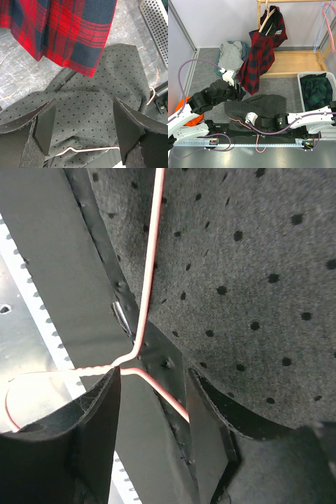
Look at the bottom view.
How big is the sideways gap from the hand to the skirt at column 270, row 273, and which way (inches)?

Right 2 inches.

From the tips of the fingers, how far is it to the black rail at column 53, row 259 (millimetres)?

113 millimetres.

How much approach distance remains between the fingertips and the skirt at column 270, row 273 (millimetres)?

9 millimetres.

